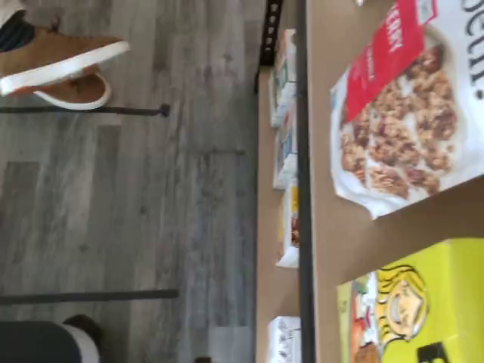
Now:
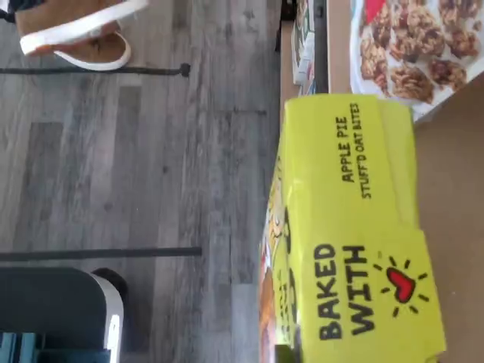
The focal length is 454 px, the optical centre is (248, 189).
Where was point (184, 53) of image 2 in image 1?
[164, 94]
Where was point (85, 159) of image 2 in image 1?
[61, 199]
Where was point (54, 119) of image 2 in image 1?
[31, 158]
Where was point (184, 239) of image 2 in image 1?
[160, 281]
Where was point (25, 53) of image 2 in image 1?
[5, 93]
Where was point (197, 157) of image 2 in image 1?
[176, 198]
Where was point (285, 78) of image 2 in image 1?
[263, 121]
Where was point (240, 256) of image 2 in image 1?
[218, 298]
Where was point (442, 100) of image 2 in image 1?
[417, 200]
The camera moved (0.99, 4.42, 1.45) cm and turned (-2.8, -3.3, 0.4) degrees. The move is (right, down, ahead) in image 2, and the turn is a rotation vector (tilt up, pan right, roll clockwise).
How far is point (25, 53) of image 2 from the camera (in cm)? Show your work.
In image 1: (5, 93)
Lens distortion: small
With the camera's turn undone = (5, 93) rotated by (2.8, 3.3, -0.4) degrees = (34, 74)
Shift in y = 74 - 53 = 21 px
Pixels from centre = 74 - 189 = -115 px
Depth = (focal length * move down - pixels from centre * move ahead) / shift = (454 * 4.42 - (-115) * 1.45) / 21 = (2006.68 - (-166.75)) / 21 = 2173.43 / 21 = 103.5 cm
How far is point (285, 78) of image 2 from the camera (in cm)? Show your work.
In image 1: (263, 121)
Lens distortion: small
With the camera's turn undone = (263, 121) rotated by (2.8, 3.3, -0.4) degrees = (289, 98)
Shift in y = 98 - 78 = 20 px
Pixels from centre = 98 - 189 = -91 px
Depth = (focal length * move down - pixels from centre * move ahead) / shift = (454 * 4.42 - (-91) * 1.45) / 20 = (2006.68 - (-131.95)) / 20 = 2138.63 / 20 = 106.9 cm
